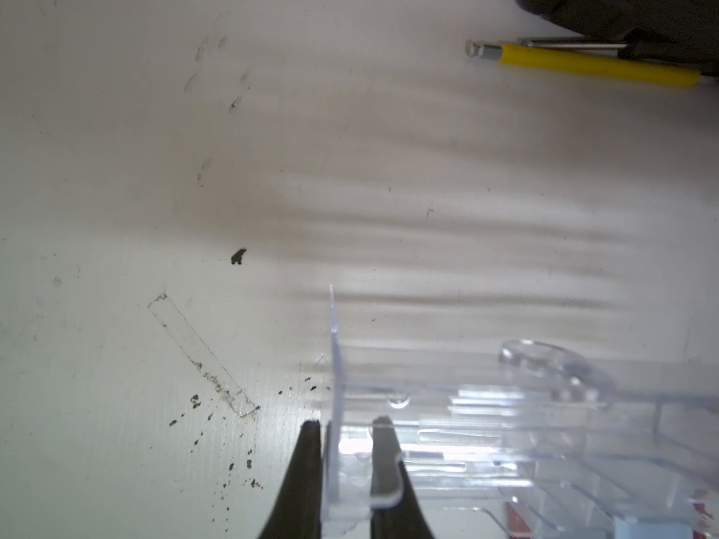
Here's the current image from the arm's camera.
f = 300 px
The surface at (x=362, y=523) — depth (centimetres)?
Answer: Around 6 centimetres.
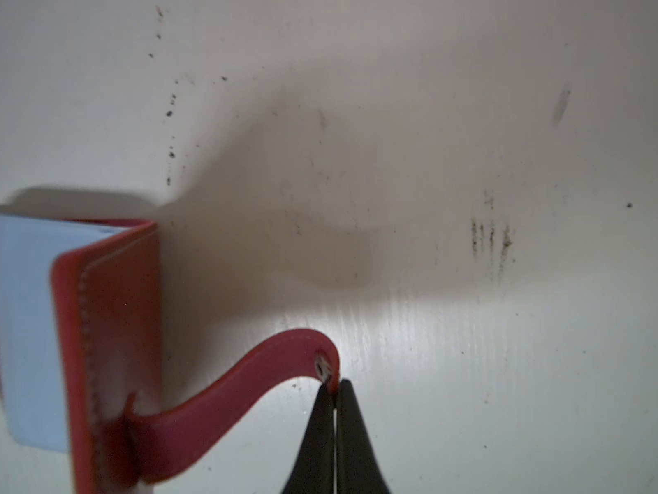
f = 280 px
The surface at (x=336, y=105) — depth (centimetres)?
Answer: Around 12 centimetres.
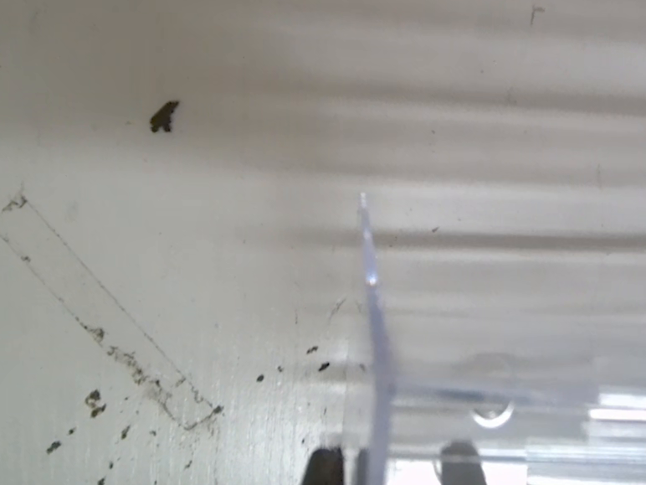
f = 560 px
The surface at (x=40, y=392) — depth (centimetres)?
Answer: Around 19 centimetres.
